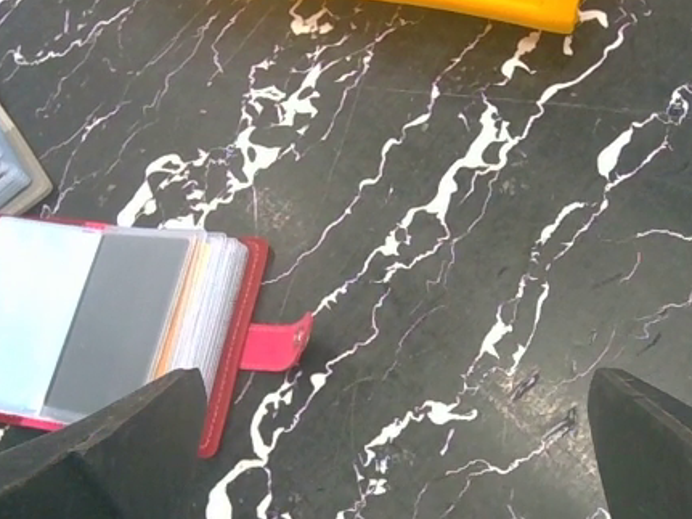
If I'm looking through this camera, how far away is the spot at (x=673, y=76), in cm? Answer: around 32 cm
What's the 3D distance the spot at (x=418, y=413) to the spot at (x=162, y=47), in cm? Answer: around 26 cm
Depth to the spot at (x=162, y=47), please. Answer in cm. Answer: around 41 cm
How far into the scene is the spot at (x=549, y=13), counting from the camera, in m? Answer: around 0.31 m
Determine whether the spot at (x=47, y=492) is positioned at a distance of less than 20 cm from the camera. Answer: yes
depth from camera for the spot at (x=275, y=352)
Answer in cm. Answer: around 32 cm
